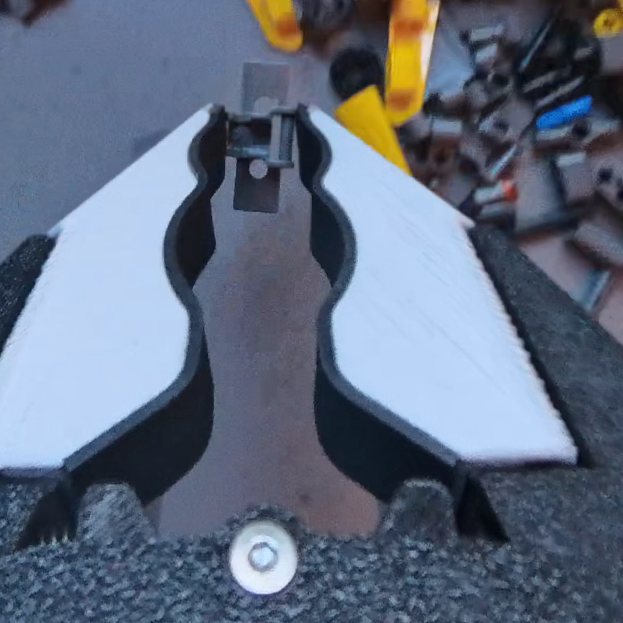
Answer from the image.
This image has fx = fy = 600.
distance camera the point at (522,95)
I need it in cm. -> 17.4cm, roughly.
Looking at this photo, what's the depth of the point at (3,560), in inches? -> It's roughly 2.2in from the lens.
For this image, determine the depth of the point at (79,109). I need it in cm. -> The camera is 17.7cm from the point at (79,109).
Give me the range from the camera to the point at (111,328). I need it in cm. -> Its depth is about 7.9cm.
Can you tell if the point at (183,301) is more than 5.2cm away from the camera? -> yep
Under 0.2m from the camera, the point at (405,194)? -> yep
